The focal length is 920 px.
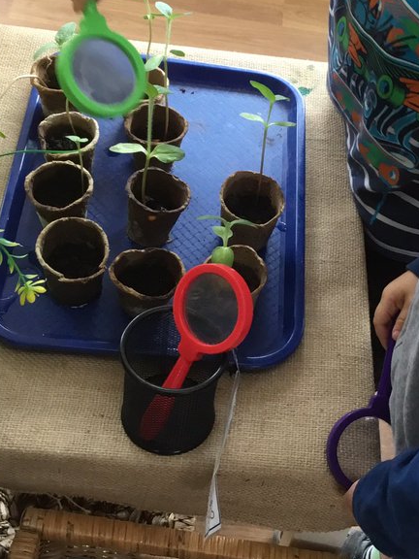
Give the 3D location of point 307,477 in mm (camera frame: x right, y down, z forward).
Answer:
(84, 167, 789)

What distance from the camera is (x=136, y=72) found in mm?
834

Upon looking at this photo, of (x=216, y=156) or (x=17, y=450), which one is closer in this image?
(x=17, y=450)

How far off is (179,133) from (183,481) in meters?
0.36

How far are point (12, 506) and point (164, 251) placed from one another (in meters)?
0.48

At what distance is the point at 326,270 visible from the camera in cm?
93

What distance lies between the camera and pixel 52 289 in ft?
2.80

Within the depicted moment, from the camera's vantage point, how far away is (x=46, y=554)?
0.95 m

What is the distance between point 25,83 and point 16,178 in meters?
0.14

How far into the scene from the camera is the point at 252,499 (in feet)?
2.63

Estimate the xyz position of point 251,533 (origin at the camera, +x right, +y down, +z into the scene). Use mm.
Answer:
(63, 370, 1382)

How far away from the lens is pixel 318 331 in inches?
34.5

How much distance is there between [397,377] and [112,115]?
0.35 meters

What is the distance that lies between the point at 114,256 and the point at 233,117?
231 mm

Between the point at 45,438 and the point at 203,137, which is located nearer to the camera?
the point at 45,438

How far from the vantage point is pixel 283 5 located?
6.99 ft

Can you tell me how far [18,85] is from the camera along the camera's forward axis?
1026 millimetres

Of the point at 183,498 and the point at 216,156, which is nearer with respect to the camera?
the point at 183,498

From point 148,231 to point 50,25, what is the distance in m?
1.27

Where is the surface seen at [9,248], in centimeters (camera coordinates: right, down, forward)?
(-19, -3, 89)

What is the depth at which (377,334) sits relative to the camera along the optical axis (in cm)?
98
